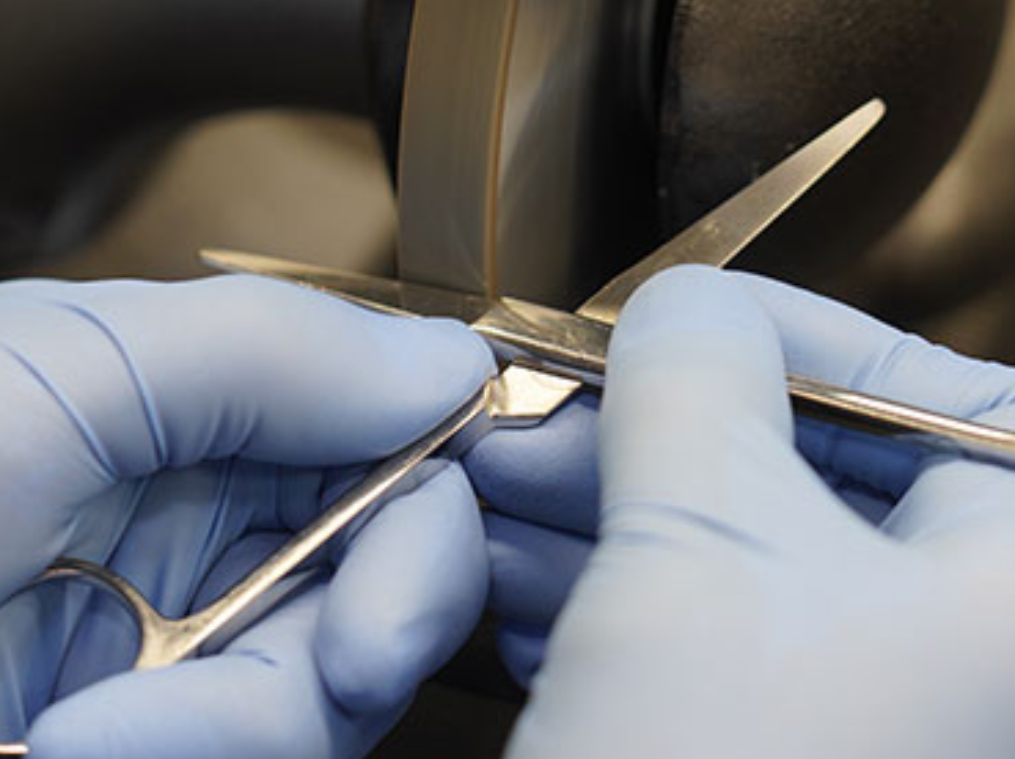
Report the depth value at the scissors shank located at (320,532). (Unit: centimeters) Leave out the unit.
26.2
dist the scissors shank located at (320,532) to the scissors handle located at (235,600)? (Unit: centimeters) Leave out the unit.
1.4
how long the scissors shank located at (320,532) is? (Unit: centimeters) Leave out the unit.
5.5
